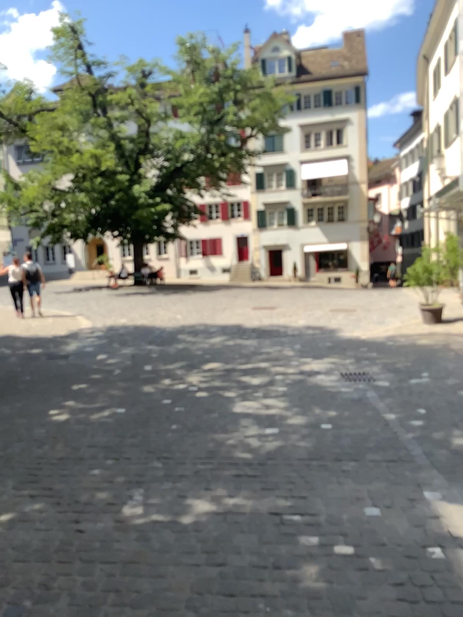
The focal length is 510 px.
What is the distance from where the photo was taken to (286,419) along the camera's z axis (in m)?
4.65

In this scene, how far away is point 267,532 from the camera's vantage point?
8.84 feet

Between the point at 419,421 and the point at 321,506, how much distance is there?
183 centimetres

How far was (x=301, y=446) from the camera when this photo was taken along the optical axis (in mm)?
3984

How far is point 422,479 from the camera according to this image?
3.30 meters

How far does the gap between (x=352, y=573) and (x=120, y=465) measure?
190 cm

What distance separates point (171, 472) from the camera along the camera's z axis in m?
3.52

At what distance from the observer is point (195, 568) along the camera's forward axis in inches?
93.7

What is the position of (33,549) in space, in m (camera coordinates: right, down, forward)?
(-1.01, 1.23, 2.59)

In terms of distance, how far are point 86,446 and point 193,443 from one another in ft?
2.75

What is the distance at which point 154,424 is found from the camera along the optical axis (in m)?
4.55

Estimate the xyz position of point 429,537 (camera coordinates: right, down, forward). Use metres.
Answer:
(1.01, 1.18, 2.61)

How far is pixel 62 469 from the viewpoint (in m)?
3.59

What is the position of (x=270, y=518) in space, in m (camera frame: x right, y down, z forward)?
(0.21, 1.18, 2.85)

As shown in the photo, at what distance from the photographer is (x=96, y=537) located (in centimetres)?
268
